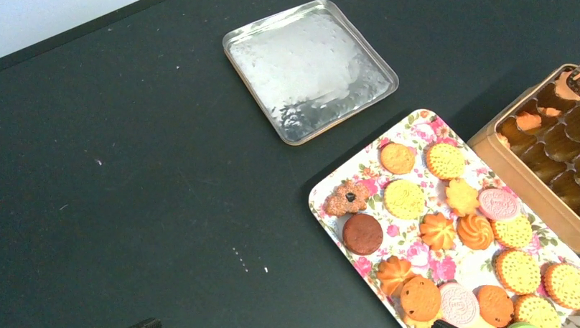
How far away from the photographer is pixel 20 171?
35.1 centimetres

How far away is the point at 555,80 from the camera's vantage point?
15.40 inches

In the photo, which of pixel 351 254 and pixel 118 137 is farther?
pixel 118 137

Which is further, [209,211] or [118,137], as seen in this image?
[118,137]

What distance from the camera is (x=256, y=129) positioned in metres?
0.391

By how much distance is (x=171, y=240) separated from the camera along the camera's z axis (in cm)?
33.7

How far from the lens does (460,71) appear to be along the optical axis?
0.447 m

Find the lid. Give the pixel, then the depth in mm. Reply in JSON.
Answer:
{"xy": [310, 66], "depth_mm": 426}

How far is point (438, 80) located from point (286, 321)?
37.3 centimetres

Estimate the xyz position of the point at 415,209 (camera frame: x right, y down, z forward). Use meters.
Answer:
(0.145, 0.053, 0.358)

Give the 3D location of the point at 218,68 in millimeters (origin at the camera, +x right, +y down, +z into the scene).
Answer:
(-95, -127, 418)

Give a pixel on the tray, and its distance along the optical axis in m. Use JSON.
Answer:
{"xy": [321, 206], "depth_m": 0.356}

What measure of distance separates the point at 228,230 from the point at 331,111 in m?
0.194

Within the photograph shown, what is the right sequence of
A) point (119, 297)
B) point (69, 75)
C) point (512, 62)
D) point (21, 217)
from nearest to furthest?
1. point (119, 297)
2. point (21, 217)
3. point (69, 75)
4. point (512, 62)

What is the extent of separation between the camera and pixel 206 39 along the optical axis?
0.433 metres

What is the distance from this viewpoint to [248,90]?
40.9 centimetres

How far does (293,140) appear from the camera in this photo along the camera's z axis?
0.385 metres

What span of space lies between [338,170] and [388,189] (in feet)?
0.208

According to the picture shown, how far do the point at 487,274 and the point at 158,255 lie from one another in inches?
14.25
